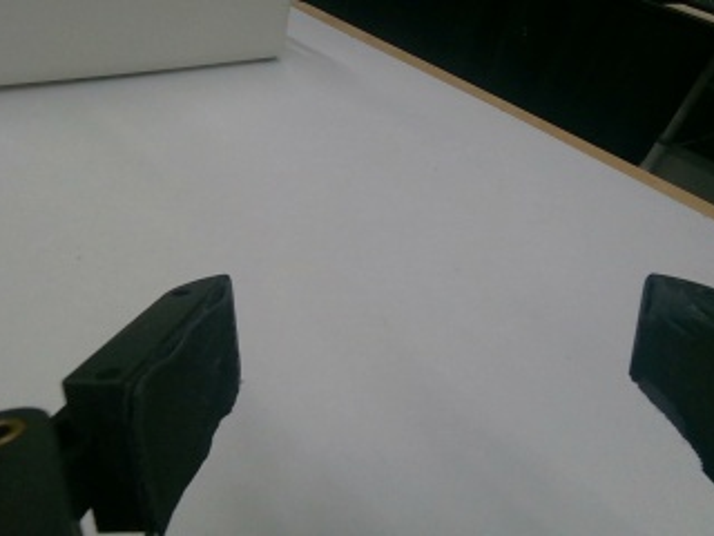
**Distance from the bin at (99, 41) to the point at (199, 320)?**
roughly 0.309 m

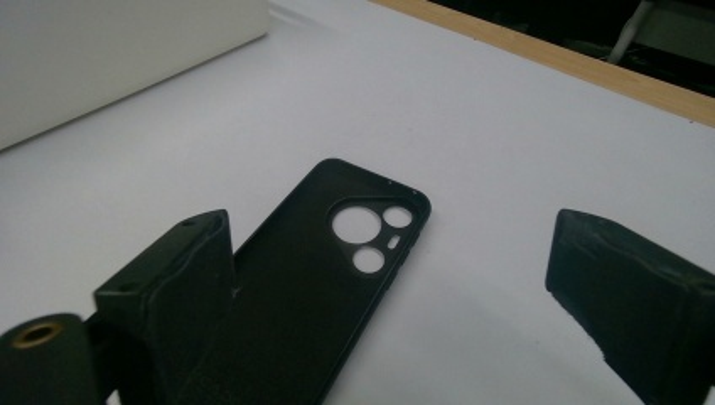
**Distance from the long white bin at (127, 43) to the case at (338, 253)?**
roughly 0.224 m

